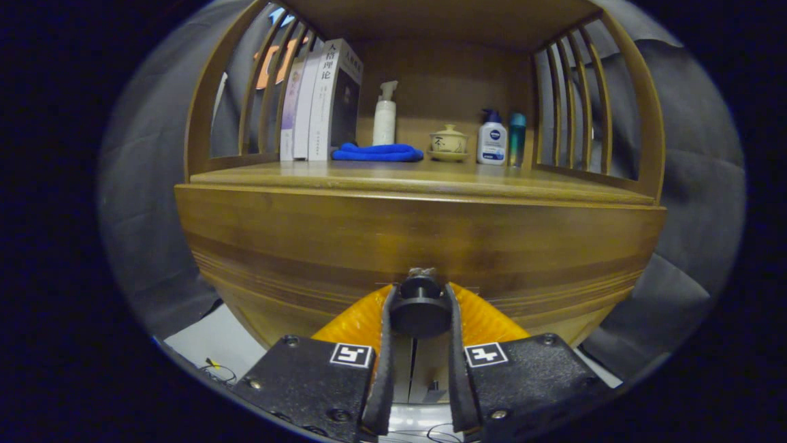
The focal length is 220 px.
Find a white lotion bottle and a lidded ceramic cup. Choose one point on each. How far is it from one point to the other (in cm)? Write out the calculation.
White lotion bottle: pixel (491, 140), depth ≈ 42.9 cm
Lidded ceramic cup: pixel (449, 142), depth ≈ 39.1 cm
Offset in the image plane ≈ 9.8 cm
Depth offset = 42.9 − 39.1 = 3.8 cm
Distance = √(offset in the image plane² + depth offset²) = √(9.8² + 3.8²) = 10.5 cm
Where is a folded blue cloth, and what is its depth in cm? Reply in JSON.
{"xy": [377, 152], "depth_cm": 33.1}
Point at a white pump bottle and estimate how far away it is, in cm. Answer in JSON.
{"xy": [384, 116], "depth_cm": 40.5}
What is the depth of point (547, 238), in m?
0.144
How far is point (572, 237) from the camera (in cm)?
14.5
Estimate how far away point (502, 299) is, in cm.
15.4
